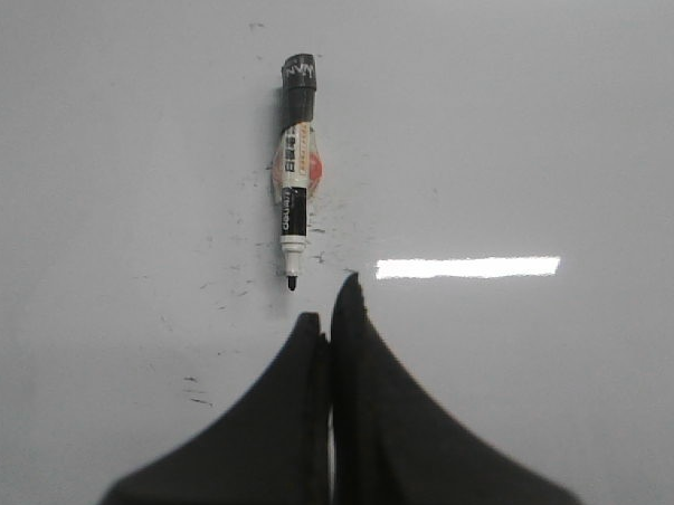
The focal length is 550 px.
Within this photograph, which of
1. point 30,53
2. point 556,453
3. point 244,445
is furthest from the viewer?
point 30,53

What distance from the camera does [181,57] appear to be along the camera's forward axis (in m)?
0.34

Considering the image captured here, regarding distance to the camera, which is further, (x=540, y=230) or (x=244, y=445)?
(x=540, y=230)

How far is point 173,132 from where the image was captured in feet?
1.11

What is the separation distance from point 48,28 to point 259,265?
202 mm

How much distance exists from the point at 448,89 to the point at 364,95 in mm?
53

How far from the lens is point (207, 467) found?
0.207 feet

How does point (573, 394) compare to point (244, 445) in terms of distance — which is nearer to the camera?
point (244, 445)

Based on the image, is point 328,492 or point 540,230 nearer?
point 328,492

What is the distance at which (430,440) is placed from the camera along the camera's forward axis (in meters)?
0.07

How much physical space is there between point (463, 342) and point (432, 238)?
0.209ft

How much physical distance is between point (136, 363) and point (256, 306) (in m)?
0.08

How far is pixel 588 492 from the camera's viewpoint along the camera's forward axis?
0.32 meters

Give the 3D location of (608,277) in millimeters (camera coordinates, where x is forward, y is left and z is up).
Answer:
(330, -161, -15)

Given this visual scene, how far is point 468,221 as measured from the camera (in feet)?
1.09

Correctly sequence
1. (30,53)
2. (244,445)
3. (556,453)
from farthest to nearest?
(30,53) → (556,453) → (244,445)

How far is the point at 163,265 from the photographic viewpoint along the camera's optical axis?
331 mm

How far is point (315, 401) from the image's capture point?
0.10 m

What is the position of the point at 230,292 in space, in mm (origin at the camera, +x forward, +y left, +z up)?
(330, 64, -24)

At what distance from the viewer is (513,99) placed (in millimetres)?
340

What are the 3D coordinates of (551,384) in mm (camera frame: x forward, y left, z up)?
(324, -124, -76)

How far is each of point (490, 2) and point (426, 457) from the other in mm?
343
